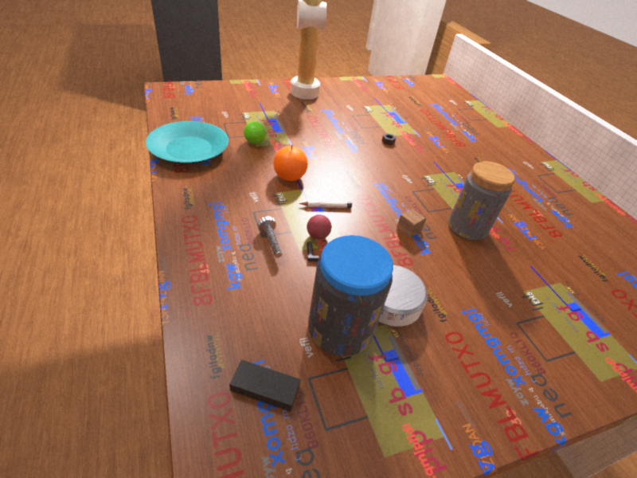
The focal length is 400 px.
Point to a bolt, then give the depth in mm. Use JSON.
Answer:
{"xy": [267, 229], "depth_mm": 610}

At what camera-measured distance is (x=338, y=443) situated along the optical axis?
41.5 centimetres

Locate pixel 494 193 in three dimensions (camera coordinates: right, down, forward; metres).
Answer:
(0.266, -0.069, 0.602)

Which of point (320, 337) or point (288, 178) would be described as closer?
point (320, 337)

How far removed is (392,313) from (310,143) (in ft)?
1.516

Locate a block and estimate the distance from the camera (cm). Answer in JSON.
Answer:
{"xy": [265, 385], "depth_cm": 43.5}

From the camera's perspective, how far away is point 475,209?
627 millimetres

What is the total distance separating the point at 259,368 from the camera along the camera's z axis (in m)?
0.448

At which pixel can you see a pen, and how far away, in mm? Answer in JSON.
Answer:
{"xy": [327, 204], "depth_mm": 687}

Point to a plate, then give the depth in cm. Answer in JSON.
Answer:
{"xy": [187, 141], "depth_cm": 79.2}

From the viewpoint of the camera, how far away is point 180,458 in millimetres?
389

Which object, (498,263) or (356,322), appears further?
(498,263)

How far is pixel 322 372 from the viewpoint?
47.1 cm

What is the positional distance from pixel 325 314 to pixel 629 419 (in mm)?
395

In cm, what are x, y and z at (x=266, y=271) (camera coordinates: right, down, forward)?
(-7.5, 4.6, 57.5)

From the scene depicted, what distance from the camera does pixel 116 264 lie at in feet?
4.370

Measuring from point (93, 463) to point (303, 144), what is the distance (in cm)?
85.8

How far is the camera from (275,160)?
712mm

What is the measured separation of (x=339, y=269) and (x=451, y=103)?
83.8 cm

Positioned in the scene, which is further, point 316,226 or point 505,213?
point 505,213

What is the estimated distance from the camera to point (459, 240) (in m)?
0.670
